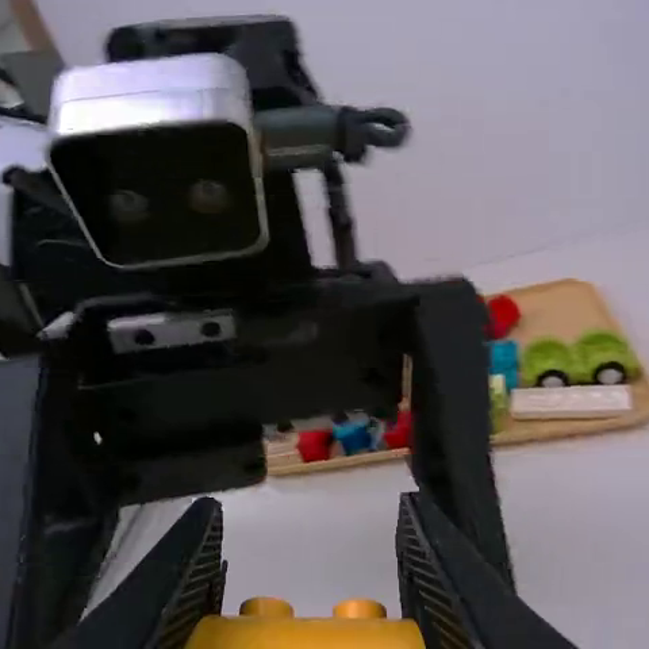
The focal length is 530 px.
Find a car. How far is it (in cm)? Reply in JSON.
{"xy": [603, 354], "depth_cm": 48.1}
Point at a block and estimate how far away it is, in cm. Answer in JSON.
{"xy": [579, 402], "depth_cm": 45.8}
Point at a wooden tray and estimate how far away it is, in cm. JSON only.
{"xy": [568, 307], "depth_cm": 60.7}
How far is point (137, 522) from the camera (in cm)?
53.2
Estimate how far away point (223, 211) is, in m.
0.113
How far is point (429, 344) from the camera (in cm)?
13.6
